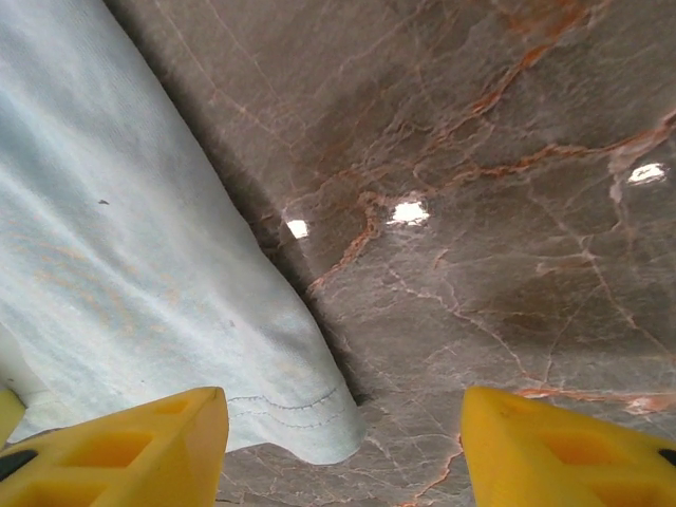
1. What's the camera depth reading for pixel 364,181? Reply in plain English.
About 3.5 in.
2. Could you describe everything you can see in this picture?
A pale blue piece of fabric with a stitched hem lies across the left side of a polished, brown-grey stone-like surface. The surface has reddish and pale veins running through it and a few bright reflections of light. Two yellow gripper fingers reach in from the bottom corners.
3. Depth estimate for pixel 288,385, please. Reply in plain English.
4.7 in from the camera.
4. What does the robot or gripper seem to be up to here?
It seems to be getting ready to grasp or handle a piece of fabric lying on the surface.
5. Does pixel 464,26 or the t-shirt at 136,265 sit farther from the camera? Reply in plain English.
The t-shirt at 136,265 is more distant.
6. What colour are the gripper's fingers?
They are yellow.
